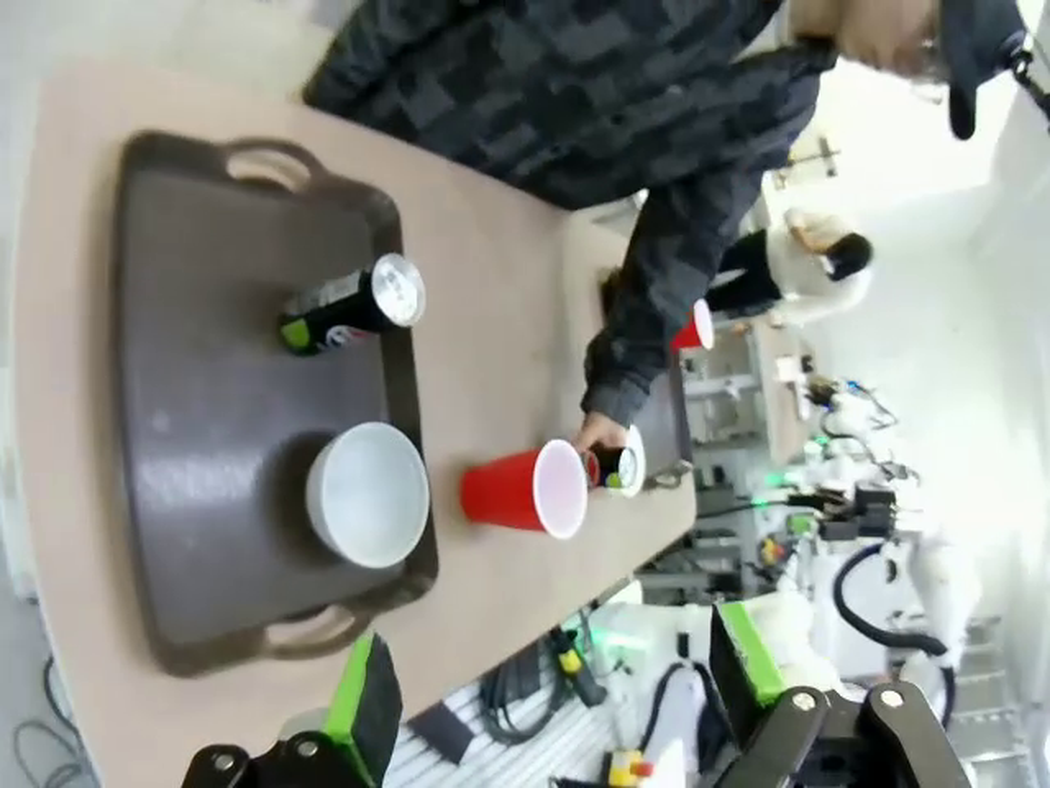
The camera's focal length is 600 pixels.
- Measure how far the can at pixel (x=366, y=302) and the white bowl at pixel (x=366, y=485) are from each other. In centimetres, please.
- My estimate is 17.5 centimetres.
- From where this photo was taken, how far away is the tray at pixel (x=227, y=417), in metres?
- About 0.423 metres from the camera.
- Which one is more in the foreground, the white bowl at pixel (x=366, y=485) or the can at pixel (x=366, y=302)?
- The nearer one is the can.
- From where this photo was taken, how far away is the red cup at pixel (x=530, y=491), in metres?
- That's 0.564 metres.
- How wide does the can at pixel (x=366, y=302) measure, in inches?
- Somewhere near 1.9 inches.
